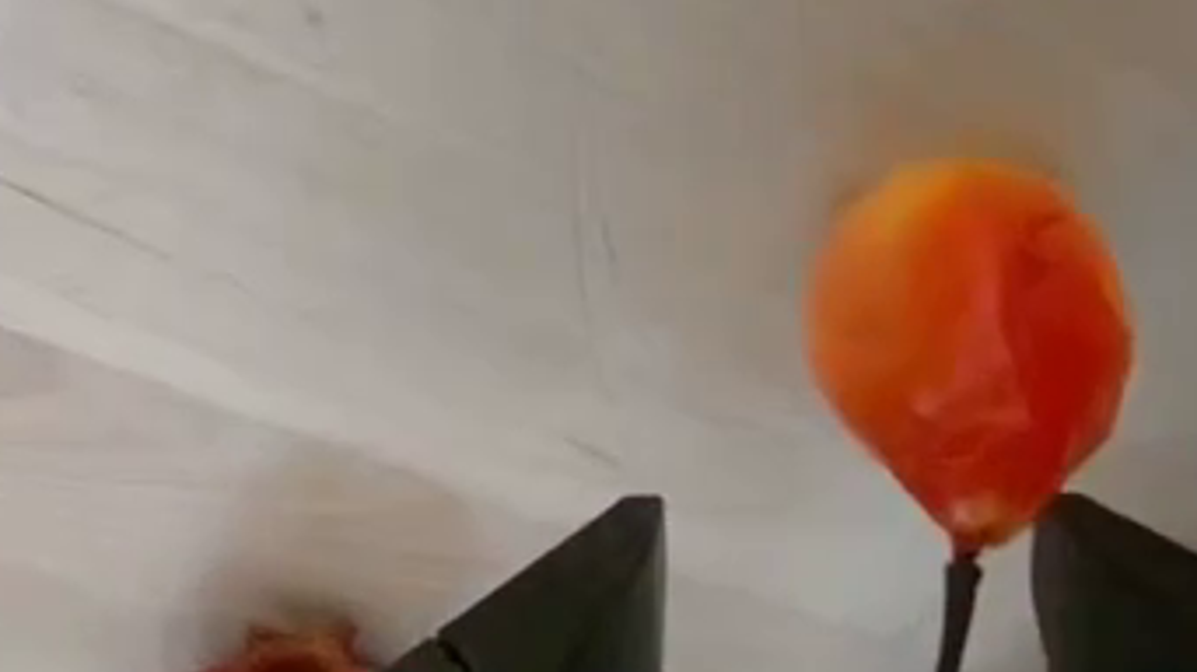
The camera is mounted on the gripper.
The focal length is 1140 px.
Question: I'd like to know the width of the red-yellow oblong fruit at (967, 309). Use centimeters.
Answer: 2.8 cm

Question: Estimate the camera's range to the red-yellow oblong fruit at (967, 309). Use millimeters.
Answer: 94 mm

